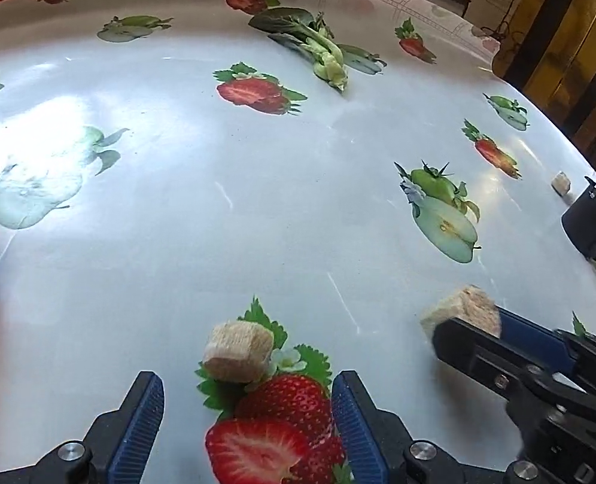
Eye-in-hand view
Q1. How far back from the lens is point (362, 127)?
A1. 297 millimeters

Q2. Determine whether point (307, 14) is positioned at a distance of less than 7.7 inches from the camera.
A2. no

